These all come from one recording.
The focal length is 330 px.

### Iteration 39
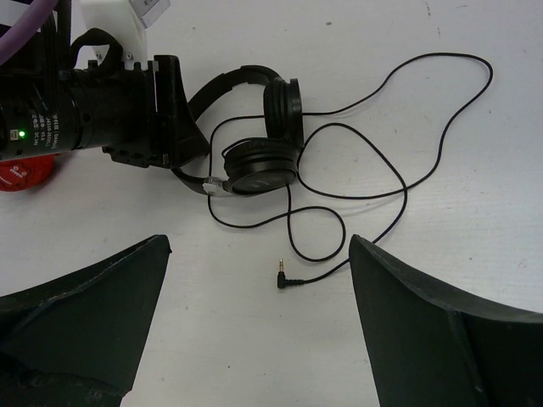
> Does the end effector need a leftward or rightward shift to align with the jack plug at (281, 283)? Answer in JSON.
{"answer": "right"}

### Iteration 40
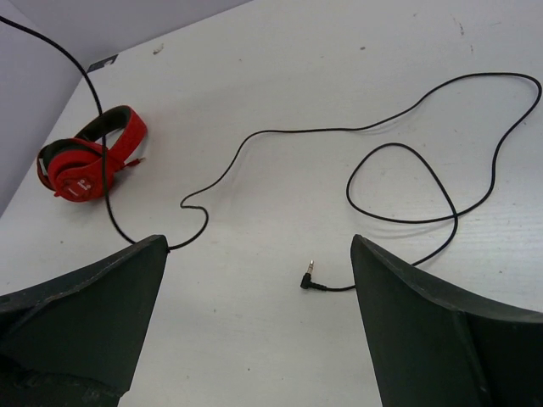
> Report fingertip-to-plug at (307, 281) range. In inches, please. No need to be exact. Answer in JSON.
{"answer_in": 7}

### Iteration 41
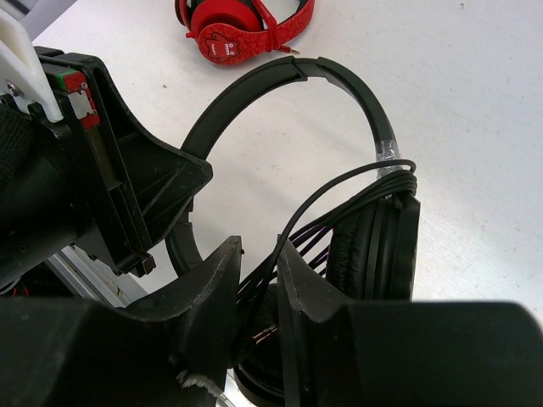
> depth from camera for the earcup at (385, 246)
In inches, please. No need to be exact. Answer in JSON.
{"answer_in": 5}

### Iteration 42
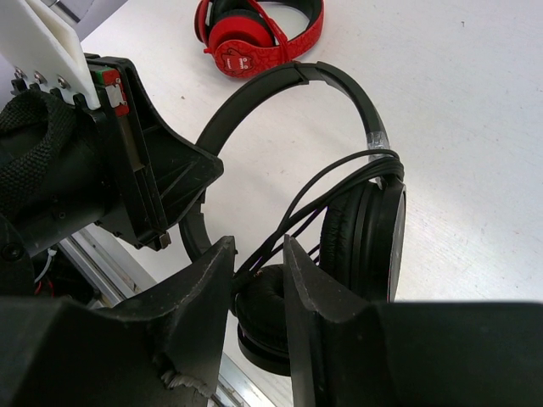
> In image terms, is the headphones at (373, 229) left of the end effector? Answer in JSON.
{"answer": false}

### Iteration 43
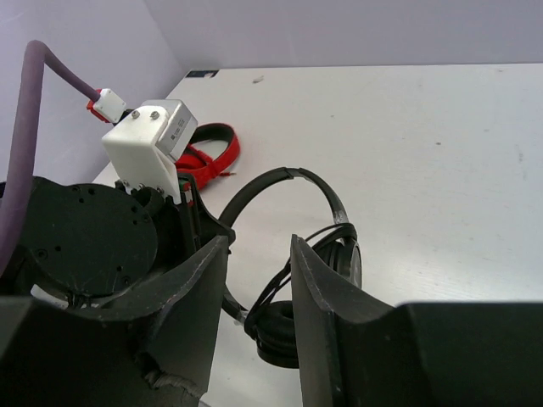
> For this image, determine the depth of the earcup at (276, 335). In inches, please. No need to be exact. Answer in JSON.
{"answer_in": 10}

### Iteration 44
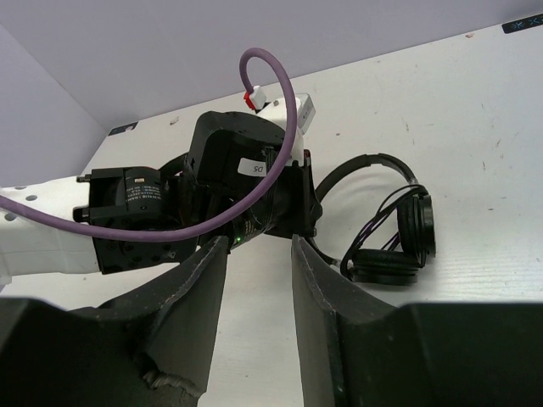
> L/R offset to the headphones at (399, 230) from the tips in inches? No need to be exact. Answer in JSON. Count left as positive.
{"left_in": -6}
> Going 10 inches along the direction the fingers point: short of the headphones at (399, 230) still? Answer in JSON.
{"answer": false}
